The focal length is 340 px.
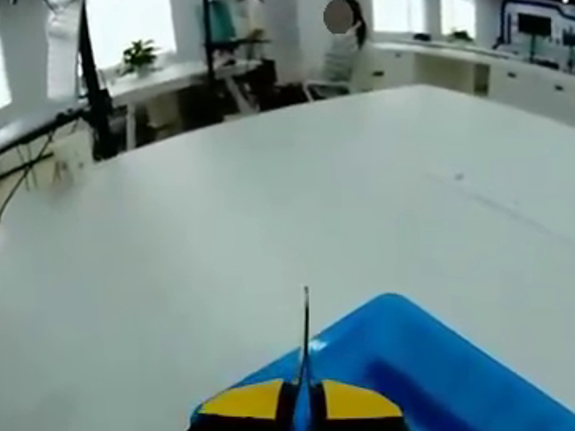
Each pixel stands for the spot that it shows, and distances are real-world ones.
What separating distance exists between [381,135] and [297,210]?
0.904 feet

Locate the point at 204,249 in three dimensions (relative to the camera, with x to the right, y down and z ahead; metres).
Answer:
(-0.078, 0.032, 0.311)

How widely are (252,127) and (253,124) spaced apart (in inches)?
0.76

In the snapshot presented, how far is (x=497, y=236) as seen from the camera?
28.4cm

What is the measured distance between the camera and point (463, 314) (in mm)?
212

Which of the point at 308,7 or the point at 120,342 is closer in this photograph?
the point at 120,342

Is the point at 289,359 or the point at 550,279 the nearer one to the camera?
the point at 289,359

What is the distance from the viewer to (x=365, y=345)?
172 millimetres

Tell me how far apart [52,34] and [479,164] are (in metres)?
1.010

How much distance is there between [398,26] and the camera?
478.7 centimetres

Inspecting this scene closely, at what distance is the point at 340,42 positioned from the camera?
71.36 inches

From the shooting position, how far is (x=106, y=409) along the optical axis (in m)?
0.168

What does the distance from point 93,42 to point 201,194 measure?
409.7 centimetres

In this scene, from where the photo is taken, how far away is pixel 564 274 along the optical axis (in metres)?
0.224

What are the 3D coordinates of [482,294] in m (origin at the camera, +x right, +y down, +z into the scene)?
(0.150, 0.061, 0.226)

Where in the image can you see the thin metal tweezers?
(306, 350)

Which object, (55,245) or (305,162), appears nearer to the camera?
(55,245)

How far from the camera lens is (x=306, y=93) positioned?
2059 millimetres
